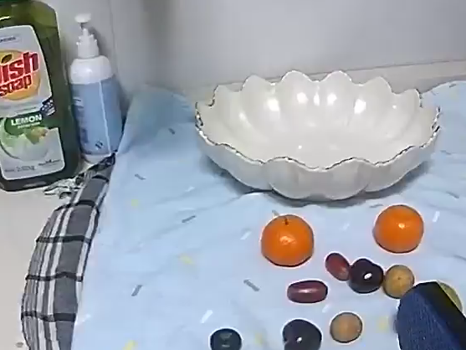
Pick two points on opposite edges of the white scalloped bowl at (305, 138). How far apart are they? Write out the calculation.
Actual size ≈ 27.0 cm
Opposite edges: (200, 135), (436, 135)
Size in the image = 436 − 200 = 236 px
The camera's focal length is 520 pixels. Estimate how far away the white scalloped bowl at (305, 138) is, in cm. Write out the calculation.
Distance = focal length × actual size ÷ size in the image = 520 × 27.0 ÷ 236 = 59.5 cm
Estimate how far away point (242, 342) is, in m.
0.349
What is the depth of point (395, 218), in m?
0.422
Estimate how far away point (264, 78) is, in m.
0.714
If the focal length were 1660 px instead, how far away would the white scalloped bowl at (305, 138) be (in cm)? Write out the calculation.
Distance = focal length × actual size ÷ size in the image = 1660 × 27.0 ÷ 236 = 189.9 cm
